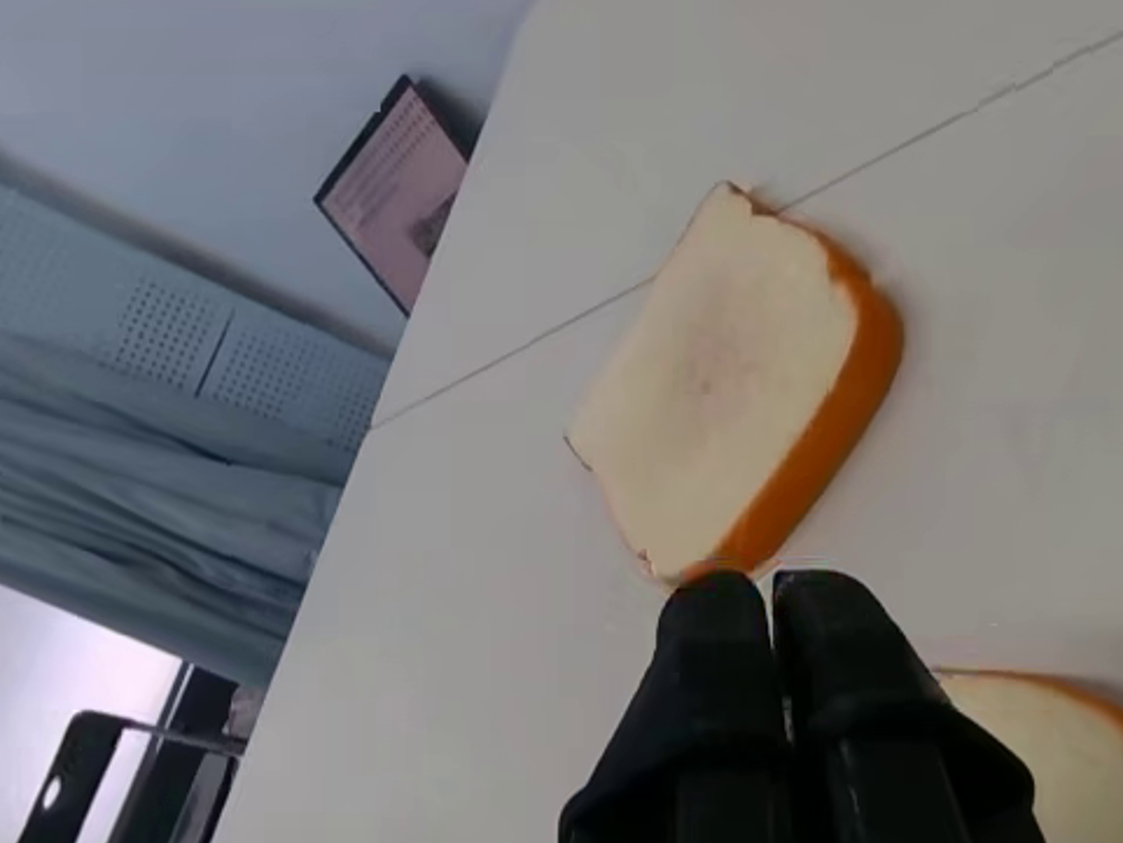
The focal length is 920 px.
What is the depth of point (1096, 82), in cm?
21.5
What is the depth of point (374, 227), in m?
1.12
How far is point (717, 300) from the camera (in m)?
0.30
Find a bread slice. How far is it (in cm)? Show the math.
Location: (755, 370)
Edges: (637, 551), (829, 241)
Apparent span = √((829 - 637)² + (551 - 241)²) = 365 px
True span ≈ 10.6 cm
Depth = focal length × true span / apparent span = 920 × 10.6 / 365 = 26.7 cm
